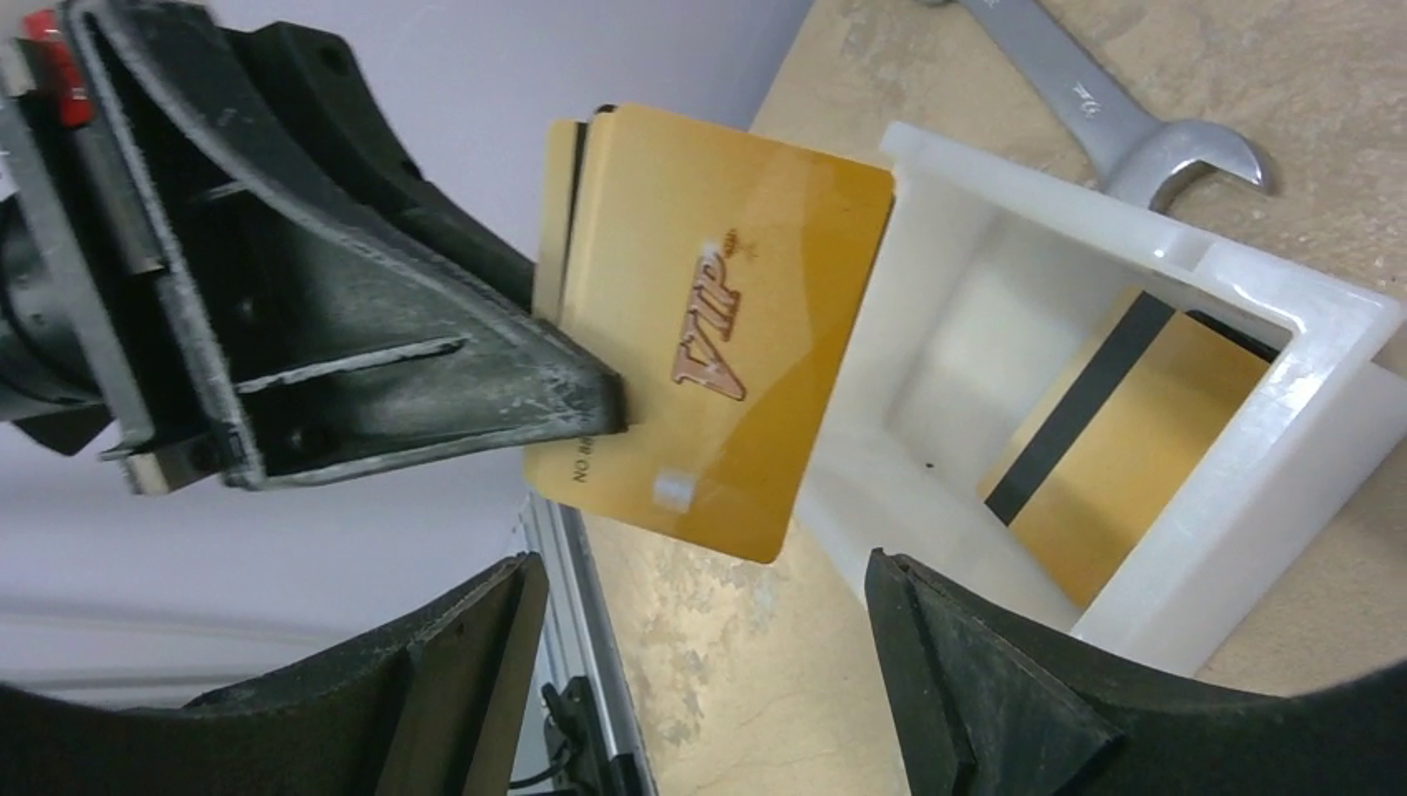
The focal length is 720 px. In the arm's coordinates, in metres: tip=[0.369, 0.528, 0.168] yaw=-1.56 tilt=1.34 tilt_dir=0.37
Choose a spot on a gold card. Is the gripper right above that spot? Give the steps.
Gold card: at (730, 219)
Spot straight below the gripper: (748, 540)
Offset right in the image: about 0.031 m, after correcting for the viewing angle (in raw pixels, the point is left of the landing spot)
Offset up in the image: about 0.054 m
Image right, in the arm's axes = (cos(yaw), sin(yaw)) = (cos(-1.56), sin(-1.56)) = (0.011, -1.000)
Image up, in the arm's axes = (-sin(yaw), cos(yaw)) = (1.000, 0.011)
Move = offset right * image right + offset up * image up = 0.031 * (0.011, -1.000) + 0.054 * (1.000, 0.011) = (0.054, -0.030) m
Target = tip + move = (0.369, 0.528) + (0.054, -0.030) = (0.423, 0.498) m
Length of the move = sqrt(0.054^2 + (-0.030)^2) = 0.062 m
Lined up (within 0.02 m)? 0.062 >= 0.02, so no
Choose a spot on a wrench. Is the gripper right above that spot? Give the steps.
Wrench: at (1150, 153)
Spot straight below the gripper: (748, 540)
Offset right in the image: about 0.047 m
Offset up in the image: about 0.125 m
Image right, in the arm's axes = (cos(yaw), sin(yaw)) = (cos(-1.56), sin(-1.56)) = (0.011, -1.000)
Image up, in the arm's axes = (-sin(yaw), cos(yaw)) = (1.000, 0.011)
Move = offset right * image right + offset up * image up = 0.047 * (0.011, -1.000) + 0.125 * (1.000, 0.011) = (0.126, -0.046) m
Target = tip + move = (0.369, 0.528) + (0.126, -0.046) = (0.495, 0.482) m
Length of the move = sqrt(0.126^2 + (-0.046)^2) = 0.134 m
Lined up (within 0.02 m)? 0.134 >= 0.02, so no
